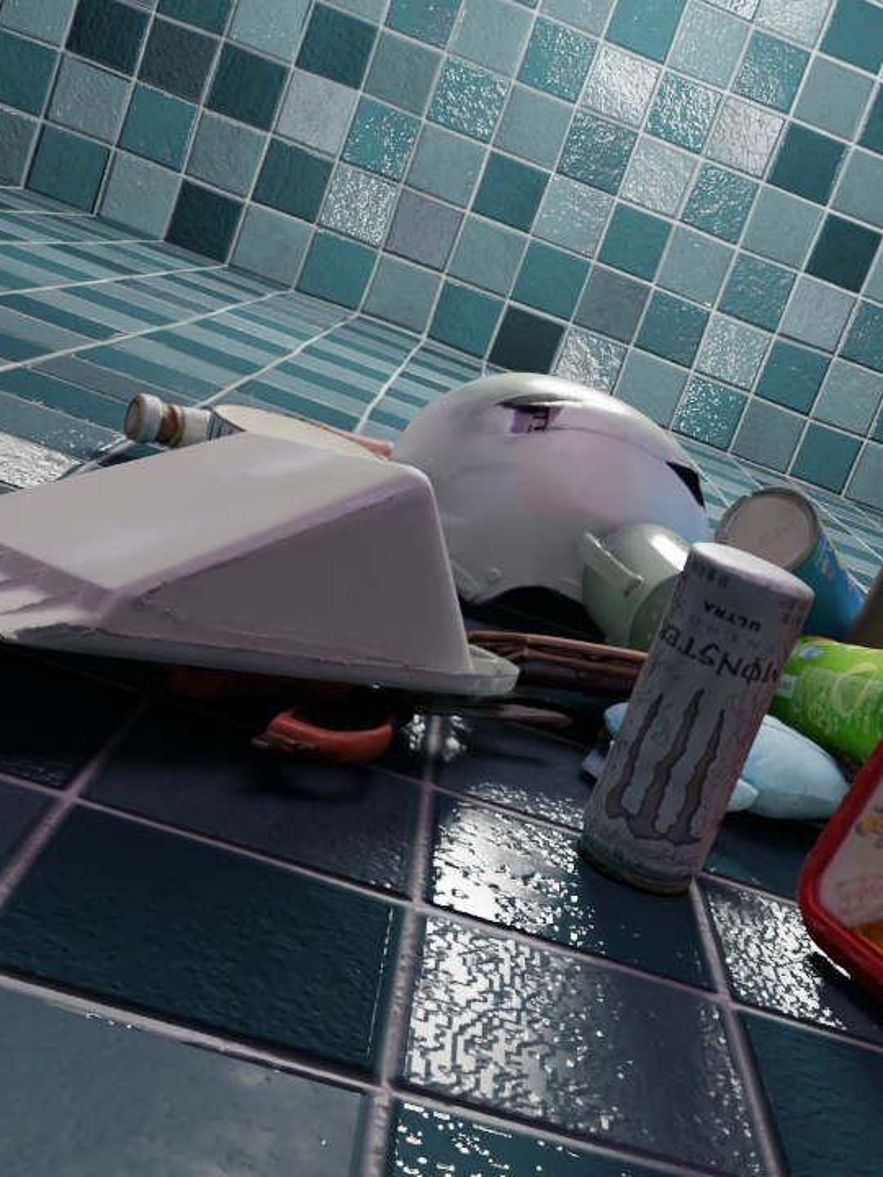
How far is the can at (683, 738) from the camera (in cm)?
65.5
